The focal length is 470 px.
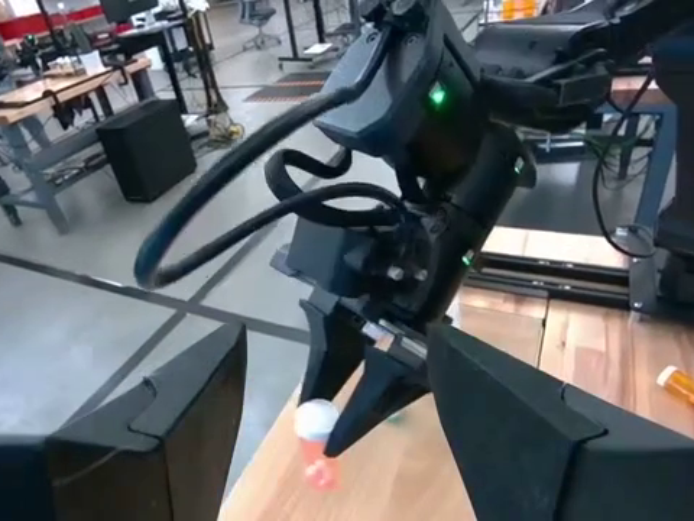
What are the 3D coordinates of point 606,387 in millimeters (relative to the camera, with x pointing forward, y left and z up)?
(585, -308, -151)

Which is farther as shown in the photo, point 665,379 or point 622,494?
point 665,379

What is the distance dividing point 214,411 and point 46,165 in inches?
134.65

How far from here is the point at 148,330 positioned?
2.07 m

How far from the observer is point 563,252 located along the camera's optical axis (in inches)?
31.46

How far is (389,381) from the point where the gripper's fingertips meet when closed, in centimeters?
16.8

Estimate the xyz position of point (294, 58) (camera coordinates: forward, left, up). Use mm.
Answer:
(5570, 640, 2411)

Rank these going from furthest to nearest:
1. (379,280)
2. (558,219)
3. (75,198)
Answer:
(75,198) > (558,219) > (379,280)

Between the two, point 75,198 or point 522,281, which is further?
point 75,198

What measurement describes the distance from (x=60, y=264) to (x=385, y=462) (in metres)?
2.87

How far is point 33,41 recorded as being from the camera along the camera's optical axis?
3.14m

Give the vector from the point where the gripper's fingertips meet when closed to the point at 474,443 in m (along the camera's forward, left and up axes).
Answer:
(-0.023, -0.023, -0.013)

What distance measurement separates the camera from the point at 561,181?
2.61 metres

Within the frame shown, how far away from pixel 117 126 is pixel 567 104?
319.7cm

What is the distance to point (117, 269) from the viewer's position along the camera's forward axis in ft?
8.26

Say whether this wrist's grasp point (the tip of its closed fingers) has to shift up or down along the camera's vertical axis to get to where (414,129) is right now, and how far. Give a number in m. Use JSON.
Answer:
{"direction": "up", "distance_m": 0.081}

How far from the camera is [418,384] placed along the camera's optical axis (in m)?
0.28

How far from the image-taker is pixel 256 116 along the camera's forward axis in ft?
14.03

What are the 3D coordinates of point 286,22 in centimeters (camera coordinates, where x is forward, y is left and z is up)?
(575.4, 75.1, 294.6)

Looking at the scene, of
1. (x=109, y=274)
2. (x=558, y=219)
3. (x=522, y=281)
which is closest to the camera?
(x=522, y=281)

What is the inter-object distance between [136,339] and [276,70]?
4.38 metres

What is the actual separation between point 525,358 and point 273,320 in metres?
1.68

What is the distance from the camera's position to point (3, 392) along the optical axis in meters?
1.82

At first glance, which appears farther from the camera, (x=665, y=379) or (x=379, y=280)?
(x=665, y=379)

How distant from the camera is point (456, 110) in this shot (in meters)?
0.24

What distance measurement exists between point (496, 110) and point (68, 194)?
3.94 meters

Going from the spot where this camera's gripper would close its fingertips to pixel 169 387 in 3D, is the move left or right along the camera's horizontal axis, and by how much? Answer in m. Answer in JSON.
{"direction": "left", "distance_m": 0.027}
